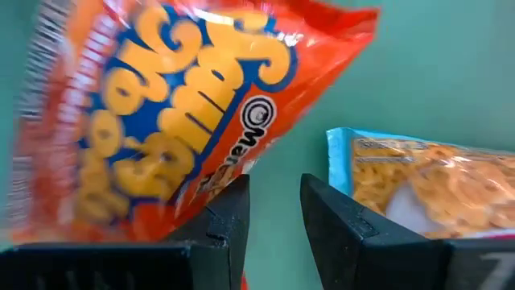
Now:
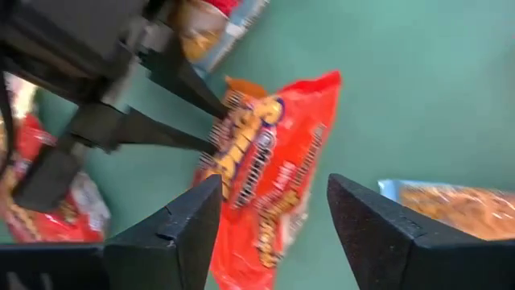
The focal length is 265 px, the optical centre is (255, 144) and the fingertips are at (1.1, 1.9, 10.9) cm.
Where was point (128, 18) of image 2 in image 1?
out of view
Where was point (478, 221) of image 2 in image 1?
[441, 187]
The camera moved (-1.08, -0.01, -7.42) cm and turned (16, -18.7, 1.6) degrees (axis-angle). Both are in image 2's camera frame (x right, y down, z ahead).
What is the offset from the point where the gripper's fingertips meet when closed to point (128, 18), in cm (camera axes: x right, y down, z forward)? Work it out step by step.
Match in image 1: out of view, so can't triangulate
Estimated depth ≈ 13.1 cm
Right of the camera = (x - centre x) × depth / focal length = (128 - 255) × 13.1 / 265 = -6.3 cm
Down from the camera = (y - centre y) × depth / focal length = (18 - 144) × 13.1 / 265 = -6.2 cm
Offset = (right, down, depth) - fingertips = (-6.3, -6.2, 13.1) - (1.1, 1.9, 10.9) = (-7.4, -8.1, 2.2) cm
Between the fingers? no
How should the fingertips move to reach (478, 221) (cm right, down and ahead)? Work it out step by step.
Match in image 1: (441, 187)
Lens distortion: small
With the camera's turn undone = (441, 187) rotated by (-16, 18.7, -1.6) degrees = (658, 297)
Disparity in x = 658 - 478 = 180 px
Pixels from centre = 658 - 255 = 403 px
Depth = (focal length × move right - pixels from centre × move ahead) / disparity = (265 × (-1.08) - 403 × (-7.42)) / 180 = (-286.2 - (-2990.26)) / 180 = 2704.06 / 180 = 15.0 cm
Right of the camera ≈ 12.8 cm
Down from the camera ≈ 4.4 cm
Offset = (right, down, depth) - fingertips = (12.8, 4.4, 15.0) - (1.1, 1.9, 10.9) = (11.7, 2.5, 4.1) cm
Between the fingers? no
